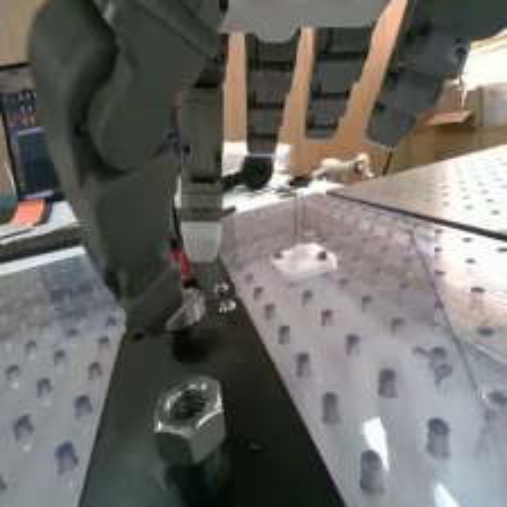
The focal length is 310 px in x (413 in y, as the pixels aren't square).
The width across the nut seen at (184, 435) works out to 1.9 cm.
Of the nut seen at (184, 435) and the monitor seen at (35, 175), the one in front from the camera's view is the nut.
